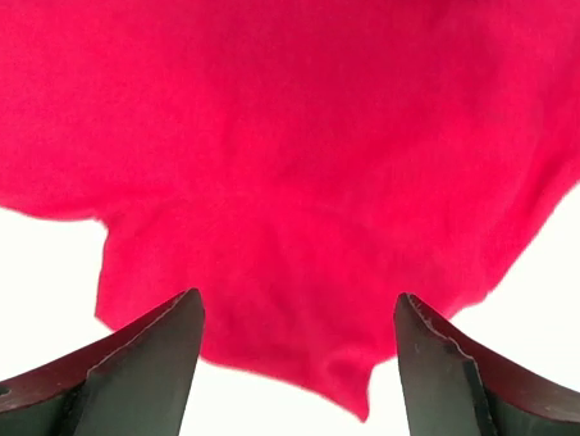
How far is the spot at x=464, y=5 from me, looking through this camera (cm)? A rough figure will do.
about 19 centimeters
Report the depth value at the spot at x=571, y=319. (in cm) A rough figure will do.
about 24 centimeters
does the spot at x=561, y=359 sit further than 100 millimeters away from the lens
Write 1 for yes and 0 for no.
1
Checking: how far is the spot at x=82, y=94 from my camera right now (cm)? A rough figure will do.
about 24 centimeters
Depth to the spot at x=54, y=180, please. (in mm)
about 262 millimeters
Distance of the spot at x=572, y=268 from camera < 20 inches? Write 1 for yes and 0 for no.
1
